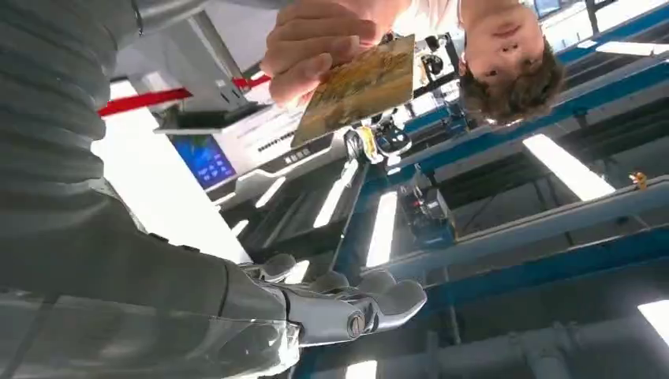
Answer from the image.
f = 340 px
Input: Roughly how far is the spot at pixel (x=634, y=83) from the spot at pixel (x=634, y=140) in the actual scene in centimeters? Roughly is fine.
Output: ~89 centimetres.
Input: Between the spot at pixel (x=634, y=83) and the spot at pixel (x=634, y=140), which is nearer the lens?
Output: The spot at pixel (x=634, y=140).
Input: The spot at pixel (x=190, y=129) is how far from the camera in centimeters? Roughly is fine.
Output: ~135 centimetres.
